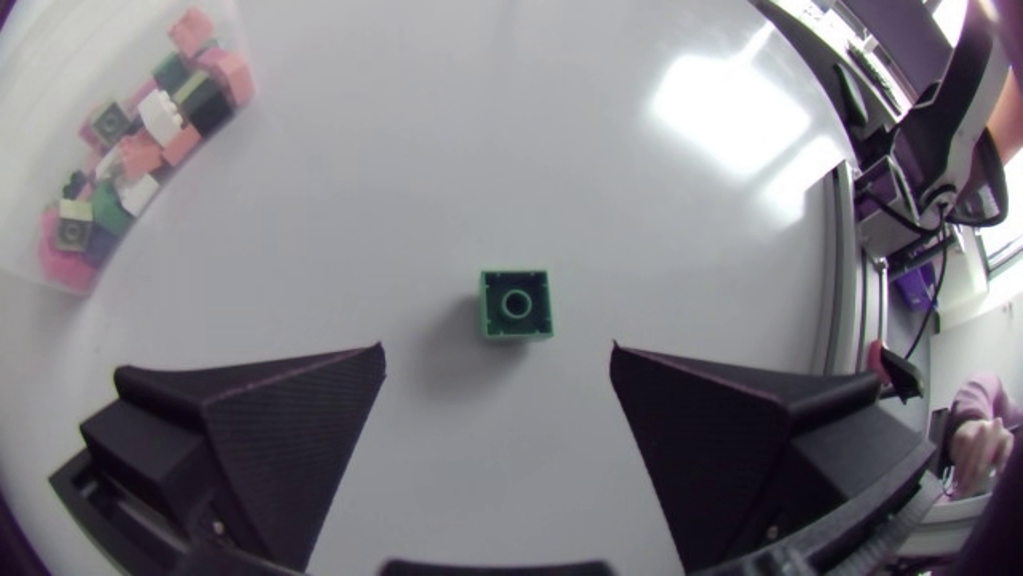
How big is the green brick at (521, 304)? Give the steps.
Physical size ≈ 3.3 cm
Opposite edges: (480, 304), (550, 304)
Apparent size = 550 − 480 = 70 px
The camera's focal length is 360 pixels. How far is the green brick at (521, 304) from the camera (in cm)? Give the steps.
Depth = focal length × physical size / apparent size = 360 × 3.3 / 70 = 17.0 cm
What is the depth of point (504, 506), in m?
0.148
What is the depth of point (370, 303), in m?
0.176
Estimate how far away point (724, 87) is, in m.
0.291
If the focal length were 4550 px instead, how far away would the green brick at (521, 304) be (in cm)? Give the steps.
Depth = focal length × physical size / apparent size = 4550 × 3.3 / 70 = 214.5 cm
